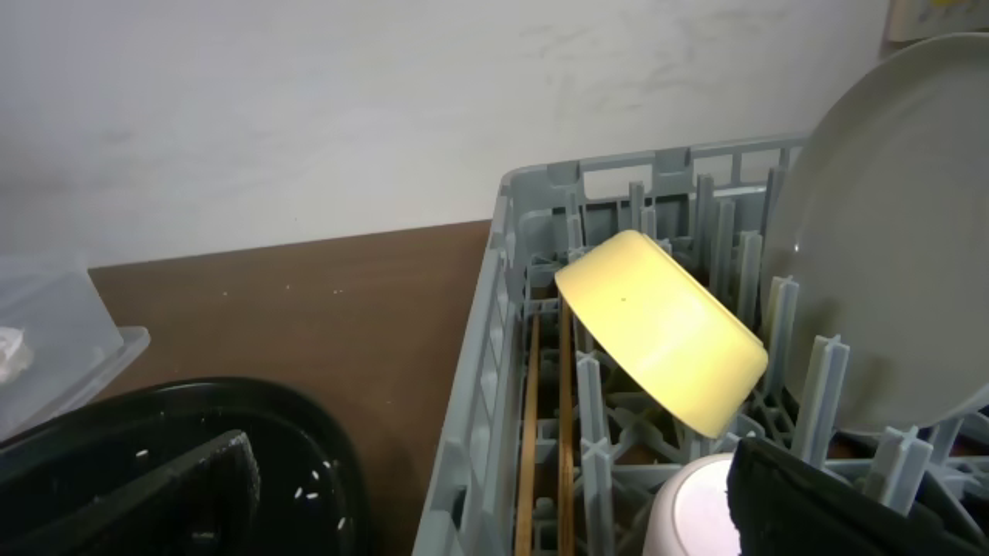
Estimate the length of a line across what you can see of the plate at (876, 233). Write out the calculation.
Actual size ≈ 19.5 cm
Edge pixels: (875, 68), (875, 431)
Size in pixels = 431 − 68 = 363 px
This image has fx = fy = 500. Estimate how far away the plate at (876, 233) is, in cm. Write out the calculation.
Distance = focal length × actual size / size in pixels = 500 × 19.5 / 363 = 26.9 cm
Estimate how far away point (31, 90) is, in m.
0.601
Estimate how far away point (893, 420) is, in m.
0.231
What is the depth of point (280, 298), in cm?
54.6
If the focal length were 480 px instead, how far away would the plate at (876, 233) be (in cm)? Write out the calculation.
Distance = focal length × actual size / size in pixels = 480 × 19.5 / 363 = 25.8 cm
